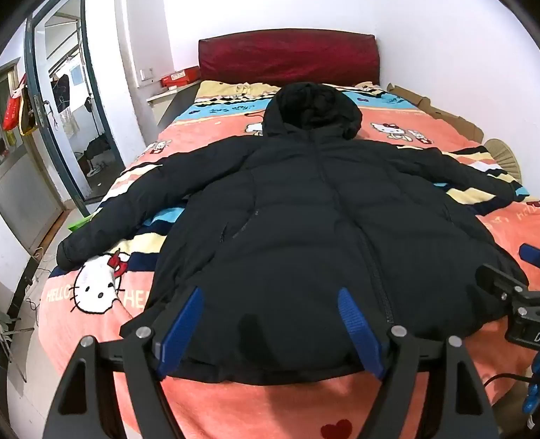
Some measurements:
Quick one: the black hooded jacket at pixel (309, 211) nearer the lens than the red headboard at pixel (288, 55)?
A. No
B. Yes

B. Yes

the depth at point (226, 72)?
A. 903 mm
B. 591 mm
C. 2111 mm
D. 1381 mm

D. 1381 mm

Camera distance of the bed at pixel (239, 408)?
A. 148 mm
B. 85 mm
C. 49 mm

A. 148 mm

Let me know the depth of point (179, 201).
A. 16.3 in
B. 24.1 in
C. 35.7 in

A. 16.3 in

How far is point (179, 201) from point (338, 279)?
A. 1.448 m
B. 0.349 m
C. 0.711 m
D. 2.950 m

B. 0.349 m

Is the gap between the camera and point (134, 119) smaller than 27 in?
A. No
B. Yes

A. No

